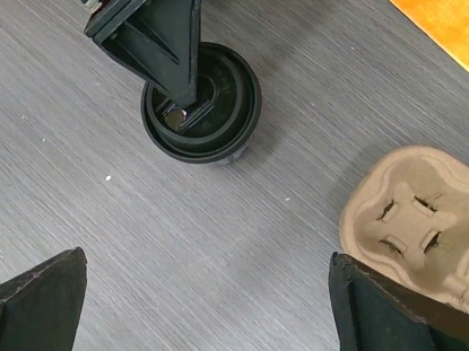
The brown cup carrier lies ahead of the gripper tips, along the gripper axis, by 15 centimetres.
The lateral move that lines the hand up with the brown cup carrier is 18 centimetres to the right.
